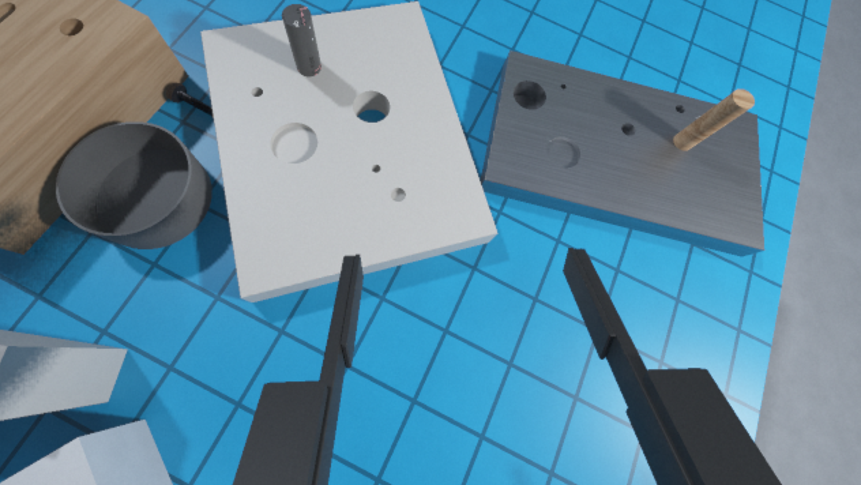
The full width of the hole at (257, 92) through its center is 0.8cm.
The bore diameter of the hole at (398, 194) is 1.0cm.
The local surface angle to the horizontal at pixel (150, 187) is 0 deg.
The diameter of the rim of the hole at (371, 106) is 2.7cm.
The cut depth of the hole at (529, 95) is 1.9cm.
